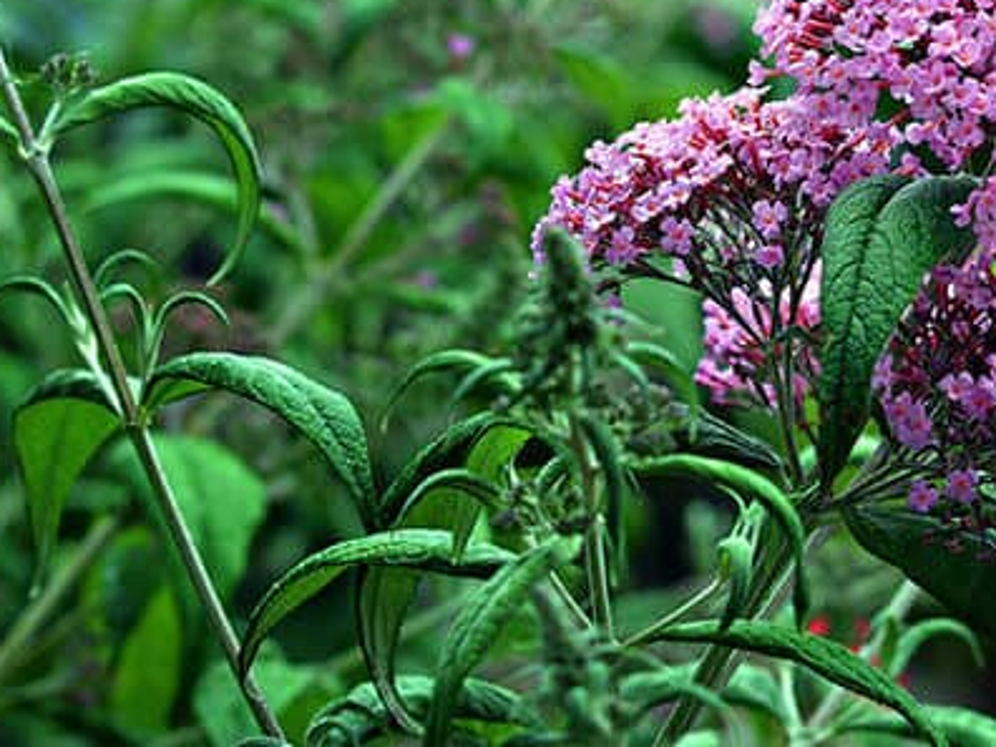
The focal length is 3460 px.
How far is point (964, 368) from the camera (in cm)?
48.6
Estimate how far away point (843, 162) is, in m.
0.493
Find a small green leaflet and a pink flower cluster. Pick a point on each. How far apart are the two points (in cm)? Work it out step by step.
Small green leaflet: at (876, 290), depth: about 46.0 cm
Pink flower cluster: at (977, 59), depth: about 47.7 cm
Gap across the image: about 3.3 cm
Depth gap = 47.7 - 46.0 = 1.7 cm
Total distance = sqrt(gap across the image^2 + depth gap^2) = sqrt(3.3^2 + 1.7^2) = 3.7 cm
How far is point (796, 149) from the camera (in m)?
0.494
